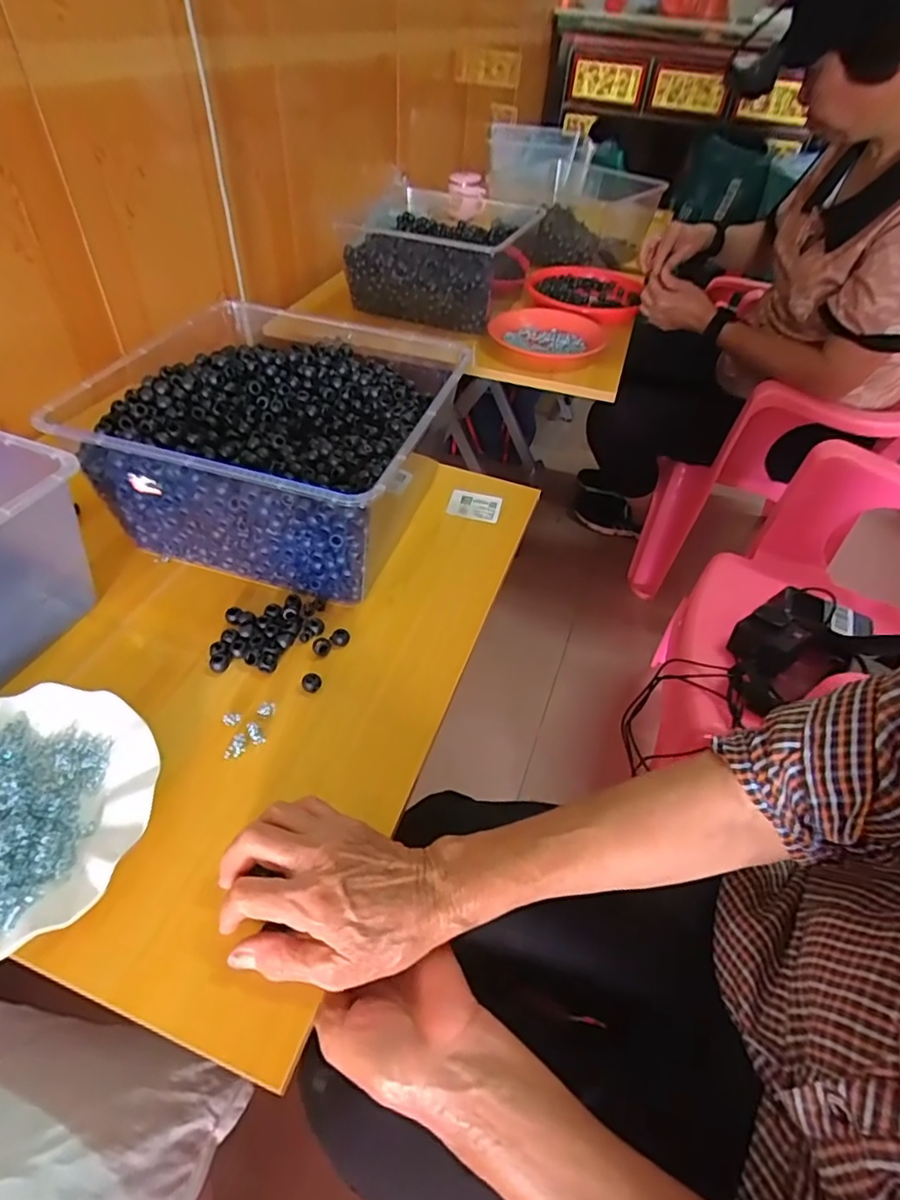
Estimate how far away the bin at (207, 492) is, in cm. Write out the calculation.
Endpoints: (42, 406), (418, 501)
Actual size ≈ 39.4 cm
Size in pixels = √((418 - 42)² + (501 - 406)²) = 388 px
Focal length ≈ 580 px
Depth = focal length · actual size / size in pixels = 580 · 39.4 / 388 = 58.9 cm
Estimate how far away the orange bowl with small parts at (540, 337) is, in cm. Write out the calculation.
Endpoints: (488, 324), (606, 344)
Actual size ≈ 20.3 cm
Size in pixels = √((606 - 488)² + (344 - 324)²) = 120 px
Depth = focal length · actual size / size in pixels = 580 · 20.3 / 120 = 98.1 cm
